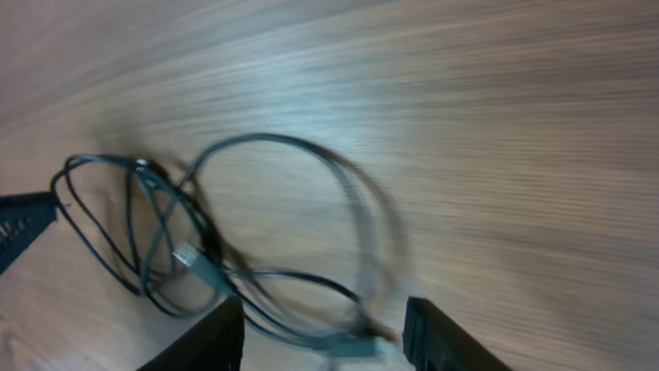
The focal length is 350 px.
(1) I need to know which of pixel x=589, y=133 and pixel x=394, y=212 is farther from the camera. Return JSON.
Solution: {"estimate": "pixel x=394, y=212"}
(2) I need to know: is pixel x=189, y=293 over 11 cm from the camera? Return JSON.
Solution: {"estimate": true}
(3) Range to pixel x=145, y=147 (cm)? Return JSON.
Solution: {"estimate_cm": 27.1}
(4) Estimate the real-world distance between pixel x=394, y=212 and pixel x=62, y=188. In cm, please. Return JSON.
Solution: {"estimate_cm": 38.4}
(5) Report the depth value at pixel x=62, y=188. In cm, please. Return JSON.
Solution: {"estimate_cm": 37.4}
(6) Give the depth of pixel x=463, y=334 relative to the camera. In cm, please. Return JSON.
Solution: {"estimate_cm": 7.1}
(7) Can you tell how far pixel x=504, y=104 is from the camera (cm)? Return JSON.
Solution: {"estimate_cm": 13.1}
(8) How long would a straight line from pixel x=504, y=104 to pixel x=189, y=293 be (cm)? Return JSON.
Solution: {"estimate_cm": 24.8}
